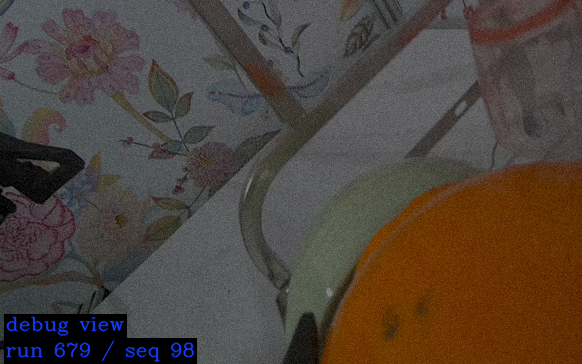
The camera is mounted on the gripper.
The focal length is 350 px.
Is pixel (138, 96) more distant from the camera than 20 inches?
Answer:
Yep
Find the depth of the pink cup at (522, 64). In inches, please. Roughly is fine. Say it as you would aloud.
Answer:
Seven inches
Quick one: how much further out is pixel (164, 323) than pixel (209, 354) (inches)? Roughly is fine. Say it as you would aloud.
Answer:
Four inches
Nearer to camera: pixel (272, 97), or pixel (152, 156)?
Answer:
Pixel (272, 97)
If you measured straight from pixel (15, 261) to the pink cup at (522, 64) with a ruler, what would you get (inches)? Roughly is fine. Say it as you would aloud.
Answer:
Thirty-one inches
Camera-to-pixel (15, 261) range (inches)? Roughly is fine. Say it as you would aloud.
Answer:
Twenty-six inches
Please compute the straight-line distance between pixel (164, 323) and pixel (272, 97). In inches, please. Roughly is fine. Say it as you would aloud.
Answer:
Fifteen inches
